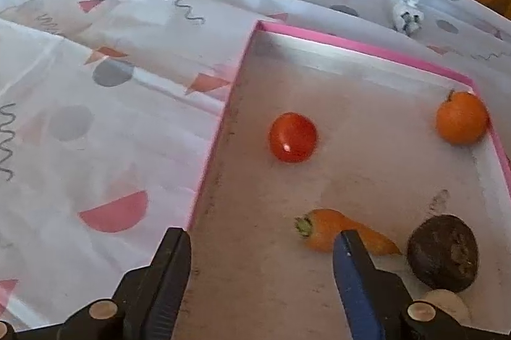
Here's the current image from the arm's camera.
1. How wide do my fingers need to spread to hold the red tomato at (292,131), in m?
roughly 0.028m
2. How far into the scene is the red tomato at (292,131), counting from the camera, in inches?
roughly 8.3in
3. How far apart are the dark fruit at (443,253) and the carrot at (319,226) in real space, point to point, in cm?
roughly 6.7cm
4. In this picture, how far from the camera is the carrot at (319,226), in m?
roughly 0.177m
